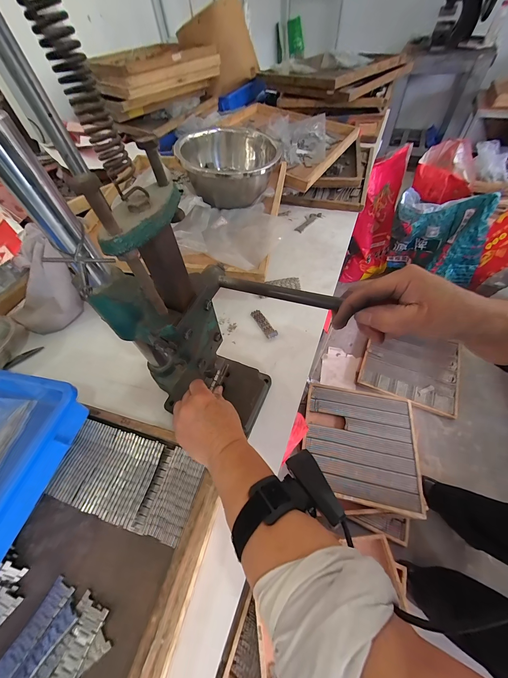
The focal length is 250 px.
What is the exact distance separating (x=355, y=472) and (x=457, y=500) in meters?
0.307

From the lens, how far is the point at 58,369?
0.472 metres

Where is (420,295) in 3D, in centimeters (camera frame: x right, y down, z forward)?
(13.9, -3.6, 21.0)

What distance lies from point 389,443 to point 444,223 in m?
0.940

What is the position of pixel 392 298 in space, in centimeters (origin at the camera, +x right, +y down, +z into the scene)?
(12.4, -3.7, 22.6)

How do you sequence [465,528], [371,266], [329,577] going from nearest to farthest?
[329,577]
[465,528]
[371,266]

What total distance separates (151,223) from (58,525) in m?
0.374

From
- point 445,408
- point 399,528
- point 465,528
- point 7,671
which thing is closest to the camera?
point 7,671

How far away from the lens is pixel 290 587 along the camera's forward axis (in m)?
0.173

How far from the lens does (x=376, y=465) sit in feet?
2.947

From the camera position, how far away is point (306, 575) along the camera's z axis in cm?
17.6

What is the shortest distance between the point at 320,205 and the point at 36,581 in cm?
90.4

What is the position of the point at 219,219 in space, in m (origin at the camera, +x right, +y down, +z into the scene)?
(-0.069, -0.241, 0.509)

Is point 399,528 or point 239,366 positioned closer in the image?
point 239,366

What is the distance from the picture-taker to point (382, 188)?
1.321 meters

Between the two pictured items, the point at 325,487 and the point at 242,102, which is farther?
the point at 242,102

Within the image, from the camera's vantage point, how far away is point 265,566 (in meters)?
0.189

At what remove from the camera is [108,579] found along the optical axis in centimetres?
27.1

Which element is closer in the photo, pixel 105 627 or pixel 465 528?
pixel 105 627

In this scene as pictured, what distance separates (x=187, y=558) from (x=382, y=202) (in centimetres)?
164.4

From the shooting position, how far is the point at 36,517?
312mm

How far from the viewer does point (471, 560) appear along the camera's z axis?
842 mm

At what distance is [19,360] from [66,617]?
421mm
